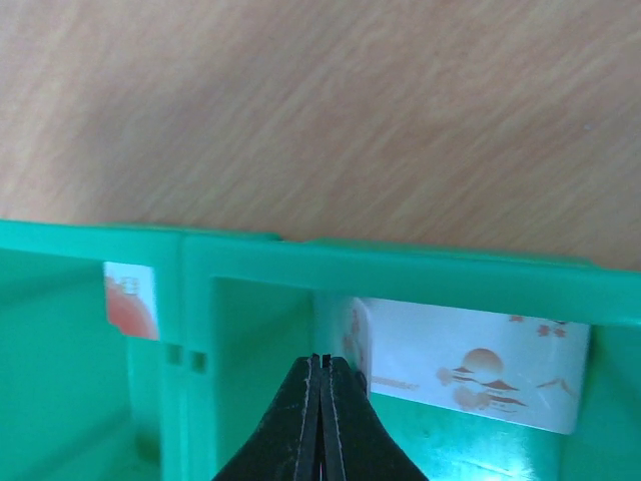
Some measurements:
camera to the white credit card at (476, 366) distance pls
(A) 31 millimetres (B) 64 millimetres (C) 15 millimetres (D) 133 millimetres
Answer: D
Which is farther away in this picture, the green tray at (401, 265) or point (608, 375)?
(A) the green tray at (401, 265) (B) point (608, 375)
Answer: B
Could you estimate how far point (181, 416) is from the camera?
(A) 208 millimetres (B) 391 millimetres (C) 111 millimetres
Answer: C
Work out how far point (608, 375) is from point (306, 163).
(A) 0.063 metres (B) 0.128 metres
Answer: B
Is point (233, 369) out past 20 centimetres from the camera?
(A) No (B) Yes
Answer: A
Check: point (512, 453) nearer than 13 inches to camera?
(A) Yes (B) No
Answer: A
